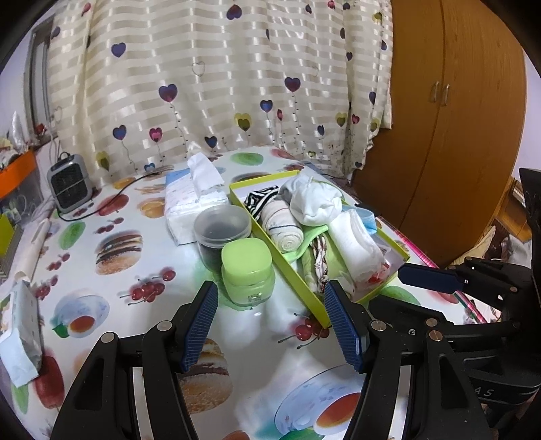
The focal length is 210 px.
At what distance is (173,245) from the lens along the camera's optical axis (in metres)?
0.29

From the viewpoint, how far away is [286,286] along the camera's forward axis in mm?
242

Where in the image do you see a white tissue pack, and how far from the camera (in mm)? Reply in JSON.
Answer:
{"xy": [196, 203], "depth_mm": 260}

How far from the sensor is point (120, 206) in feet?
1.21

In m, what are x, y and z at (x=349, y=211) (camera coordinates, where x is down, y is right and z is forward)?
(-0.026, 0.109, 0.272)

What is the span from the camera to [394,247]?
0.25 m

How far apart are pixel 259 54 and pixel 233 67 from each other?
95mm

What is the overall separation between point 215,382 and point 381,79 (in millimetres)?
1109

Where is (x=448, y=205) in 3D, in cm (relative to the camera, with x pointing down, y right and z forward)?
(-10.8, 77.7, 65.5)

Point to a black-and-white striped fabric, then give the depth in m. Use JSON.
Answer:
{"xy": [259, 200], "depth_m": 0.315}

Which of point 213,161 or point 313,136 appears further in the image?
point 313,136

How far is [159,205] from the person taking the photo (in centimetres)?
36.8

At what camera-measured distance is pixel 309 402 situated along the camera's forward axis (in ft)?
0.45

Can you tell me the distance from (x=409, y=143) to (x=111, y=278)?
1117mm

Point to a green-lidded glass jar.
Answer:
(249, 271)

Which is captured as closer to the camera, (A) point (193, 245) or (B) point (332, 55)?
(A) point (193, 245)

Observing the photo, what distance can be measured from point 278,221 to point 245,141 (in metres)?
0.58

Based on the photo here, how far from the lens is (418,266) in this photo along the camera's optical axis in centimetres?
13.6

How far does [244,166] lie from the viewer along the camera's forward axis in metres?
0.50

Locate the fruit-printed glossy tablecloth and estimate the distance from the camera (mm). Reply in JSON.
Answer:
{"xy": [112, 257], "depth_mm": 259}

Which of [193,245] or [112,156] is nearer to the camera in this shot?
[193,245]
